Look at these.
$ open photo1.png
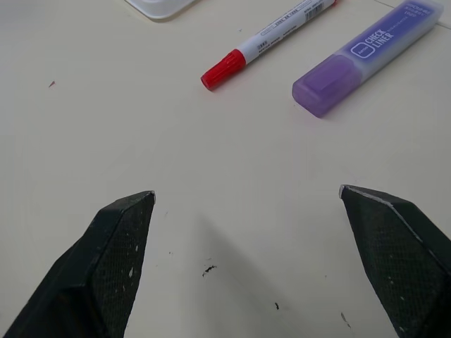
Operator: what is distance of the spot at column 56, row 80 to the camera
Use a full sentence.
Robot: By my estimate, the spot at column 56, row 80 is 224 millimeters from the camera.
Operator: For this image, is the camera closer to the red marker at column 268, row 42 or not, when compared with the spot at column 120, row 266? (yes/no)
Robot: no
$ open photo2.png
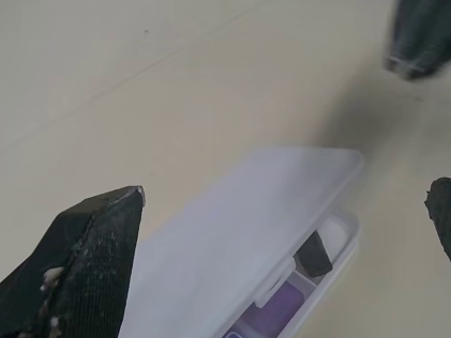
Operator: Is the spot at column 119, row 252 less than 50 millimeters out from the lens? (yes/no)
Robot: no
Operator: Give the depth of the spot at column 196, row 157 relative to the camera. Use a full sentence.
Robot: The range from the camera to the spot at column 196, row 157 is 310 millimeters.
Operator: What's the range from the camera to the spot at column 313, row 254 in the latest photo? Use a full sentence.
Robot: The spot at column 313, row 254 in the latest photo appears at a camera distance of 246 millimeters.
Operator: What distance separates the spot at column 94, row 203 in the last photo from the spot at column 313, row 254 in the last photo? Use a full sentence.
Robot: A straight line from the spot at column 94, row 203 in the last photo to the spot at column 313, row 254 in the last photo would be 184 millimeters long.
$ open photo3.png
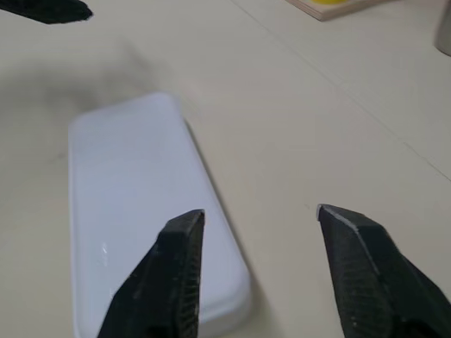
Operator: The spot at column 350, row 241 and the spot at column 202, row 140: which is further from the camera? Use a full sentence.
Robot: Out of the spot at column 350, row 241 and the spot at column 202, row 140, the one further from the camera is the spot at column 202, row 140.
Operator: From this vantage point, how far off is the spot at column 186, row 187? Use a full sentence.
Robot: The distance between the lens and the spot at column 186, row 187 is 243 millimeters.
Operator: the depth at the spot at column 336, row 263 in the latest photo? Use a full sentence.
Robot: The camera is separated from the spot at column 336, row 263 in the latest photo by 87 millimeters.
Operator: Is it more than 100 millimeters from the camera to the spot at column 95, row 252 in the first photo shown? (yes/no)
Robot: no
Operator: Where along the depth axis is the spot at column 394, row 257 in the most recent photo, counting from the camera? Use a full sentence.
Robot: The depth of the spot at column 394, row 257 in the most recent photo is 67 millimeters.
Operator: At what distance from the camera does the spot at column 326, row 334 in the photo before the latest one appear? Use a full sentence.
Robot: The z-distance from the camera to the spot at column 326, row 334 in the photo before the latest one is 229 millimeters.
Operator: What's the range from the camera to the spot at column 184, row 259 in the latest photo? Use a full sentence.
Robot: The picture puts the spot at column 184, row 259 in the latest photo at a depth of 71 millimeters.
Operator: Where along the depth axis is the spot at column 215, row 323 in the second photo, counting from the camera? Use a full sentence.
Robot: In camera coordinates, the spot at column 215, row 323 in the second photo has a depth of 218 millimeters.
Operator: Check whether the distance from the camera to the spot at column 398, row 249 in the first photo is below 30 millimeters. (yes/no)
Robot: no
